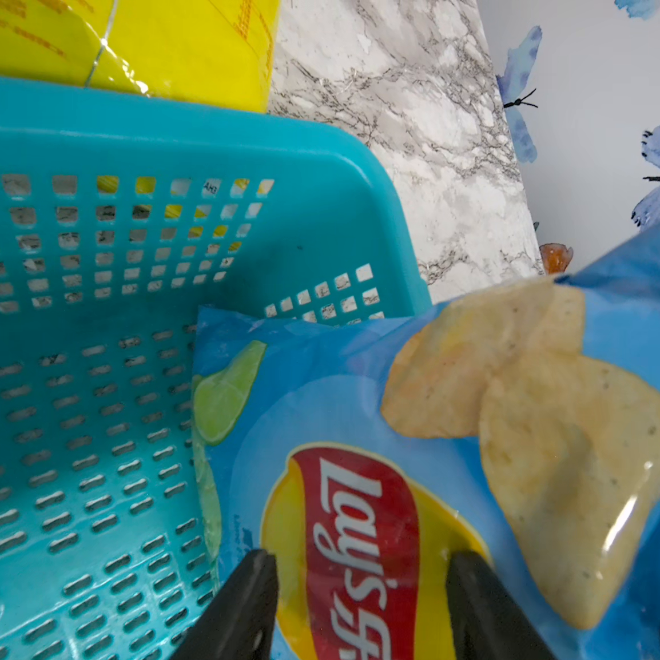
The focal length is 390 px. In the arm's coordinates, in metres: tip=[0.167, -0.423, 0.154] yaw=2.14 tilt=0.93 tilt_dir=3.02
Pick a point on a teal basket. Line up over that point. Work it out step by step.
Teal basket: at (7, 282)
Spot straight below the gripper: (361, 568)
Error right in the picture ≈ -0.079 m
Error up in the picture ≈ 0.079 m
Picture right, in the arm's axes = (cos(yaw), sin(yaw)) = (cos(2.14), sin(2.14)) = (-0.539, 0.842)
Picture up, in the arm's axes = (-sin(yaw), cos(yaw)) = (-0.842, -0.539)
Move = error right × picture right + error up × picture up = -0.079 × (-0.539, 0.842) + 0.079 × (-0.842, -0.539) = (-0.024, -0.109) m
New position = tip + move = (0.167, -0.423) + (-0.024, -0.109) = (0.143, -0.532) m
Length of the move = √((-0.024)² + (-0.109)²) = 0.112 m
Lined up before the move (within 0.02 m)? 0.112 ≥ 0.02, so no
